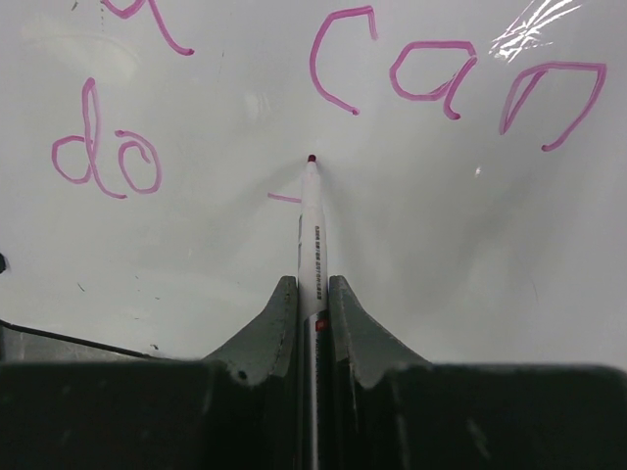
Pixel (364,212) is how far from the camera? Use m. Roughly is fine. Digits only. 0.20
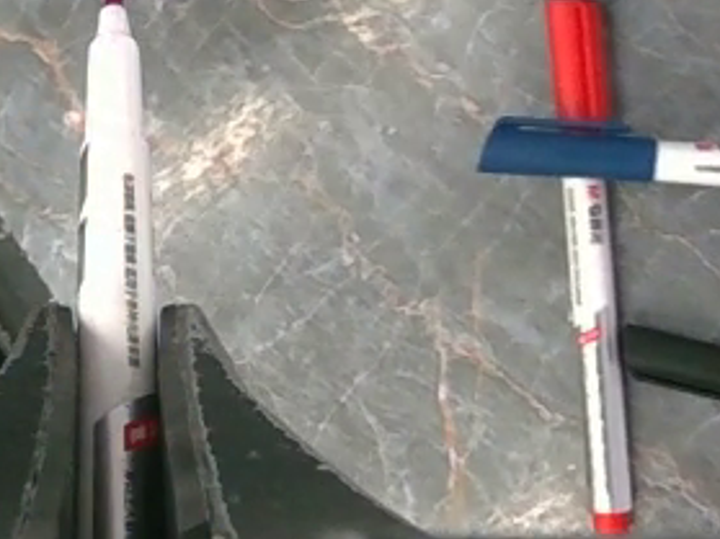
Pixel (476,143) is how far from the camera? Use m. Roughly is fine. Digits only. 0.32
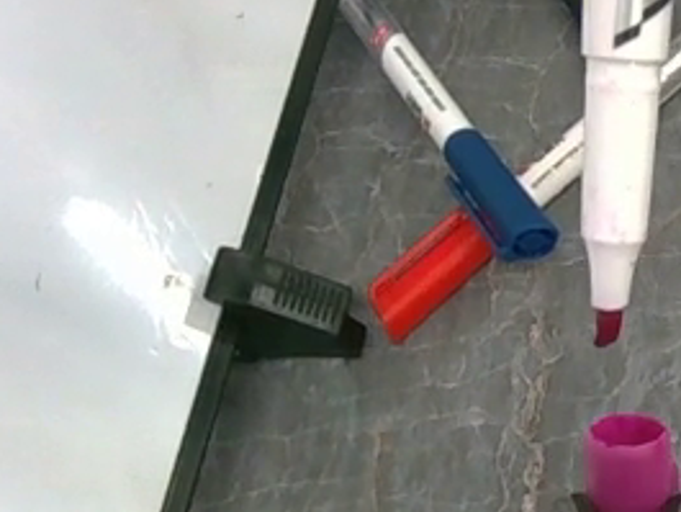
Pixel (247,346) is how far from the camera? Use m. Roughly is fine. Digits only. 0.29
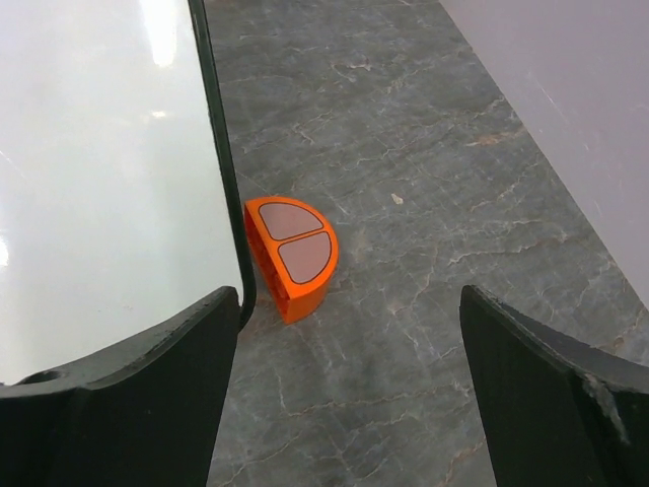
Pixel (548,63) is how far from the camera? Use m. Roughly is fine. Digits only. 0.37
